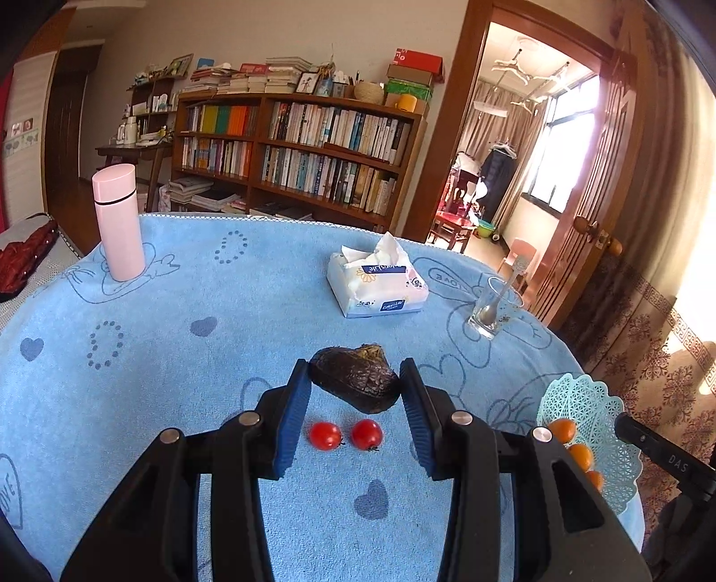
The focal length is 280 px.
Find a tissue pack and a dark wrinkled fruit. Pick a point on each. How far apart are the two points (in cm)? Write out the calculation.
Tissue pack: at (379, 281), depth ≈ 35.6 cm
Dark wrinkled fruit: at (359, 374), depth ≈ 10.5 cm
Offset across the image ≈ 5.7 cm
Depth offset = 35.6 - 10.5 = 25.1 cm
Total distance = √(offset across the image² + depth offset²) = √(5.7² + 25.1²) = 25.7 cm
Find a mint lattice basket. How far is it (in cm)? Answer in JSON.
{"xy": [580, 399], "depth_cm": 27.0}
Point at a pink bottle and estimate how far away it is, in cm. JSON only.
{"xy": [120, 253], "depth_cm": 27.1}
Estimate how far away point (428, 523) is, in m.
0.168
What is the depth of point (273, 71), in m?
1.009
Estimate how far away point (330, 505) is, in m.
0.172
